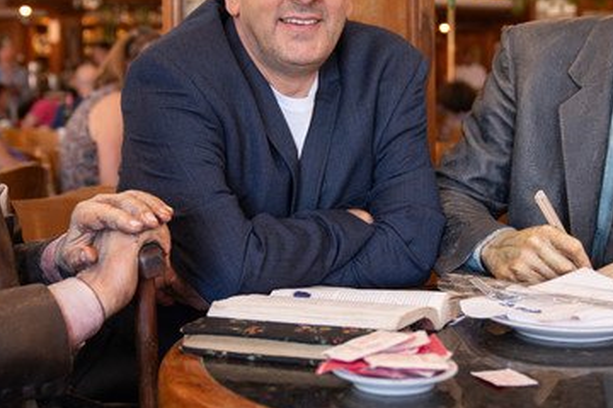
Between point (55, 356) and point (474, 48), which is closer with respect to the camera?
point (55, 356)

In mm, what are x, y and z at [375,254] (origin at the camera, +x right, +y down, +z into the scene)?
(128, 93, 1860)

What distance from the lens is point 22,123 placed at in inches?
369

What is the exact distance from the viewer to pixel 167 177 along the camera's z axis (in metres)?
1.87

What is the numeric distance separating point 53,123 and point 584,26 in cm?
714

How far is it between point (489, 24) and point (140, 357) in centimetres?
1821

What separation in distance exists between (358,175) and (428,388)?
0.93 meters

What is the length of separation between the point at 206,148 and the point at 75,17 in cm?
1489

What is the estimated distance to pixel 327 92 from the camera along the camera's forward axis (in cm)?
208

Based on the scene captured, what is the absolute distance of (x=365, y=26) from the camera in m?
2.22

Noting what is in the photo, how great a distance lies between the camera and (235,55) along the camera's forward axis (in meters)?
2.06

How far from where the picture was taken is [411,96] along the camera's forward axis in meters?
2.12

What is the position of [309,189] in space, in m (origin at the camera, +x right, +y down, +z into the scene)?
(0.01, -0.03, 2.03)

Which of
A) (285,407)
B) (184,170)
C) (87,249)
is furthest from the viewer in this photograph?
(184,170)

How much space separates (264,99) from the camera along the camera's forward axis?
2.01 m

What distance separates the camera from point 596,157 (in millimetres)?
2003

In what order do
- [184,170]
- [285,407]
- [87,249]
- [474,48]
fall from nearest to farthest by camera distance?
[285,407]
[87,249]
[184,170]
[474,48]

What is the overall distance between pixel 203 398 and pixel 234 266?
58 cm

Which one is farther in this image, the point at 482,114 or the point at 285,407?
the point at 482,114

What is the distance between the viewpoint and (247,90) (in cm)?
198

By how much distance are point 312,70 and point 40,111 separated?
7246 mm

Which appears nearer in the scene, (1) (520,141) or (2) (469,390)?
(2) (469,390)

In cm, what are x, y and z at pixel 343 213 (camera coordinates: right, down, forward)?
(7, 2, 189)
